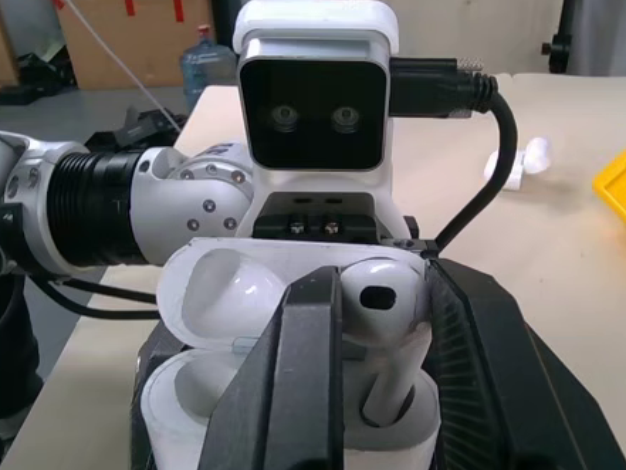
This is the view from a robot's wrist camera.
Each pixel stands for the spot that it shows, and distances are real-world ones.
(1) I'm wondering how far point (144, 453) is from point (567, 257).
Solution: 0.345 m
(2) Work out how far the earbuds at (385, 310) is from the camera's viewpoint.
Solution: 0.097 m
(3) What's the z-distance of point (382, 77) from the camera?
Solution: 0.146 m
